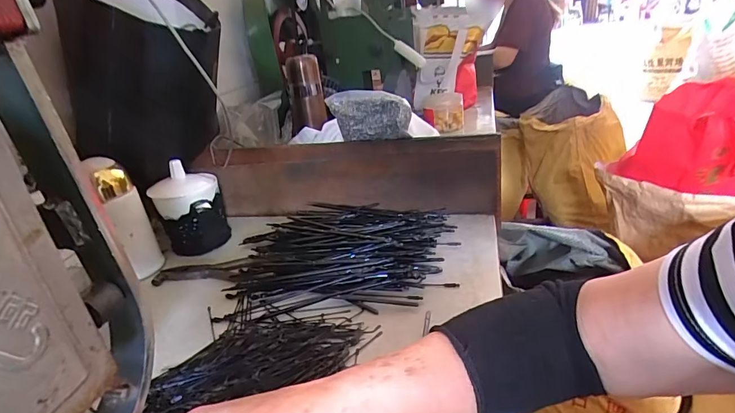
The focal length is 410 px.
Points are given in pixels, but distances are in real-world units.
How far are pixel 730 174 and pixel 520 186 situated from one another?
3.304 ft

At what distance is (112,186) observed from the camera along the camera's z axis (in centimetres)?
50.5

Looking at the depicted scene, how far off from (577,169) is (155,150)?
54.67 inches

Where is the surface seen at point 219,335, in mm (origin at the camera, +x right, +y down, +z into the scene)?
(-153, 134, 423)

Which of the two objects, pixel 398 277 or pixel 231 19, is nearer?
pixel 398 277

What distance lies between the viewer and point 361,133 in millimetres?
610

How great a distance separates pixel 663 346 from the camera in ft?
0.828

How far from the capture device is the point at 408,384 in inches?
10.18

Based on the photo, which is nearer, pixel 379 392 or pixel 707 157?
pixel 379 392

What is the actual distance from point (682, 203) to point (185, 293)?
1034mm

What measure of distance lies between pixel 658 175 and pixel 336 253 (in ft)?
2.770

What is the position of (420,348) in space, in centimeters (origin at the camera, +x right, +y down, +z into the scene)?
(3.7, 9.9, 28.6)

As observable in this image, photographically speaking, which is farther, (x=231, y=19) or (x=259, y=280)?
(x=231, y=19)

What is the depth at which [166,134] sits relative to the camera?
57.2 cm

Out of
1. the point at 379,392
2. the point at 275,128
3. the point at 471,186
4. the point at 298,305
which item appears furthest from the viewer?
the point at 275,128

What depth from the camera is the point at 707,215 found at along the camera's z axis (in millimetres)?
903

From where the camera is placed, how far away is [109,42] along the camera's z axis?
0.485m

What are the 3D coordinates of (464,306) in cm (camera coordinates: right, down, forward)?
(10.3, 10.6, 43.1)

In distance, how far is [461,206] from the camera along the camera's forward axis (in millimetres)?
625

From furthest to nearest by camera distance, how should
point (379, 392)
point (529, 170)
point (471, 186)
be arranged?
point (529, 170) > point (471, 186) > point (379, 392)

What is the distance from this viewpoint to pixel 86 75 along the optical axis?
521mm

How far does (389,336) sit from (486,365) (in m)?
0.132

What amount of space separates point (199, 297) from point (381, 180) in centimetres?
30.3
